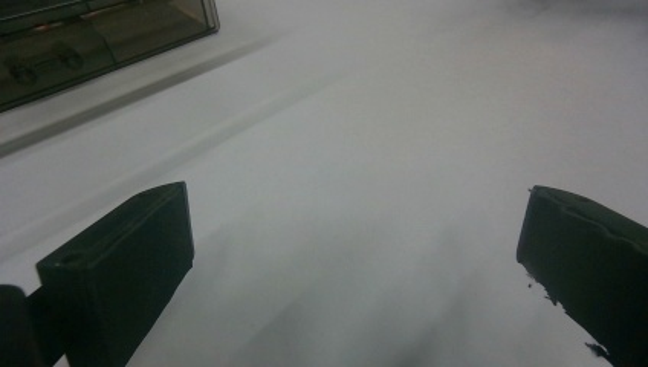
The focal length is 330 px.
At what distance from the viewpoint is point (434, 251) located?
147 mm

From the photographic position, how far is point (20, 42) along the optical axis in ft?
0.598

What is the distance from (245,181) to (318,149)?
1.73 inches

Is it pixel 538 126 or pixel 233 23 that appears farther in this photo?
pixel 233 23

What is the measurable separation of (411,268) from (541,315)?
0.172 ft

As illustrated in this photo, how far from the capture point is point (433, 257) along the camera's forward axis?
0.145m

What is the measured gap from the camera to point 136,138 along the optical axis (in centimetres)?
18.6

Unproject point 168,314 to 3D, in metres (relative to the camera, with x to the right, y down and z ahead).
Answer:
(-0.060, 0.050, 0.127)

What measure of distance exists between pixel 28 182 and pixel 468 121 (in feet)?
0.794

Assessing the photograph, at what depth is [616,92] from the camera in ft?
0.745

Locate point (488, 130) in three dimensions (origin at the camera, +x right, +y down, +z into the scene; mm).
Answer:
(98, -32, 198)

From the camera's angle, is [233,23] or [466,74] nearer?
[466,74]

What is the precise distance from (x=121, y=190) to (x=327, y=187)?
102 millimetres

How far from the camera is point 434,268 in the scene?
0.142m

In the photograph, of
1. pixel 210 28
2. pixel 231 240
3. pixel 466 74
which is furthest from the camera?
pixel 210 28

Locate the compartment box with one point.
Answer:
[98, 38]

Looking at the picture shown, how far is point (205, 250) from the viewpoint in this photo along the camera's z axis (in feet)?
0.473

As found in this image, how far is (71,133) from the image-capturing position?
0.612 ft
